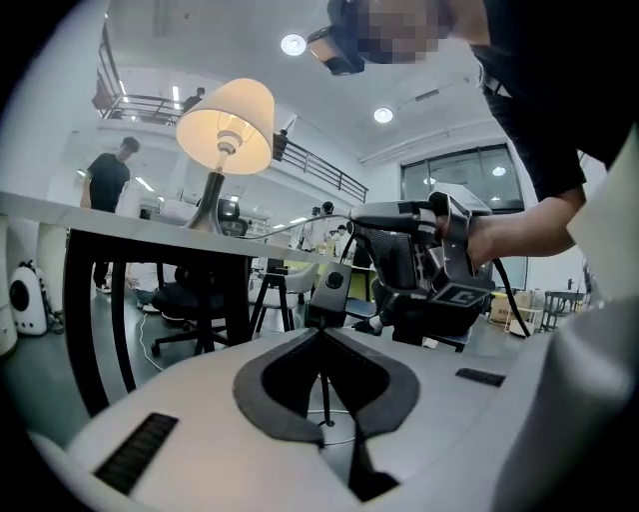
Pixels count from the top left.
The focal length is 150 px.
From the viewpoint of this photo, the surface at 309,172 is 3.76 m away.
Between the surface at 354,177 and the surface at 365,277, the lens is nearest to the surface at 365,277.
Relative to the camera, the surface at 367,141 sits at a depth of 4.36 m.
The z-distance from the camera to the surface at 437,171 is 3.57 m.
